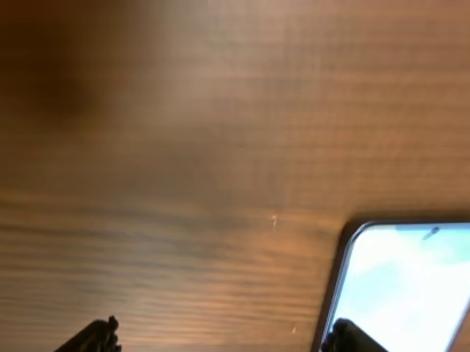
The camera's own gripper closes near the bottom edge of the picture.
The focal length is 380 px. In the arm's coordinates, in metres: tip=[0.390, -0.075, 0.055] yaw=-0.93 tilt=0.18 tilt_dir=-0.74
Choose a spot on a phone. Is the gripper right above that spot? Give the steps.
Phone: pixel (411, 266)
Going straight down, the gripper lands at: (179, 229)
Offset right in the picture ≈ 0.109 m
Offset up in the picture ≈ -0.025 m
Picture right, in the arm's axes = (cos(yaw), sin(yaw)) = (cos(-0.93), sin(-0.93)) = (0.598, -0.802)
Picture up, in the arm's axes = (-sin(yaw), cos(yaw)) = (0.802, 0.598)
Move = offset right × picture right + offset up × picture up = 0.109 × (0.598, -0.802) + (-0.025) × (0.802, 0.598) = (0.045, -0.102) m
Target = tip + move = (0.390, -0.075) + (0.045, -0.102) = (0.435, -0.177) m
Distance to move = √(0.045² + (-0.102)²) = 0.111 m
Lined up (within 0.02 m)? 0.111 ≥ 0.02, so no
